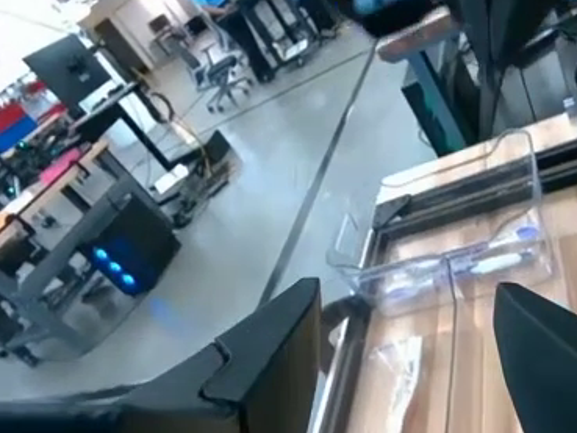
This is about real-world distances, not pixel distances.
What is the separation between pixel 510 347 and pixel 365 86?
442.6 cm

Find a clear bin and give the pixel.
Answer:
[465, 244]

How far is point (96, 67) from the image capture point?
4.31 metres

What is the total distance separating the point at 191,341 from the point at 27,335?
4.411 ft

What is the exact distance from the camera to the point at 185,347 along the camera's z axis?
2.75 metres

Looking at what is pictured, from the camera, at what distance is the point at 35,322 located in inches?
131.40

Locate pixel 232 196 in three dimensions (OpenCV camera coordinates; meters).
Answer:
(-0.426, -0.160, 4.144)

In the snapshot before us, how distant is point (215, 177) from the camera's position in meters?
4.64

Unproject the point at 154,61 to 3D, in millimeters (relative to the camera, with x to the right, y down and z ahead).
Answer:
(-1436, -1691, 5835)

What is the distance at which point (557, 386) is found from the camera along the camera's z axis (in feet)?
0.24

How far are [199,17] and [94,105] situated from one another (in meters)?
2.16

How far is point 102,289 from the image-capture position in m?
4.08

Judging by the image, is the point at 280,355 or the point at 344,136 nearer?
the point at 280,355

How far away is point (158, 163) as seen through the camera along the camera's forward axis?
4.81 m

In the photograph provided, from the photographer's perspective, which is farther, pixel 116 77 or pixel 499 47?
pixel 116 77

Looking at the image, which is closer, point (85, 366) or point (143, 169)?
point (85, 366)

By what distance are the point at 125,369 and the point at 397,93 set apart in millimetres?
2619

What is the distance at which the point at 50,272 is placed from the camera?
342.5 cm
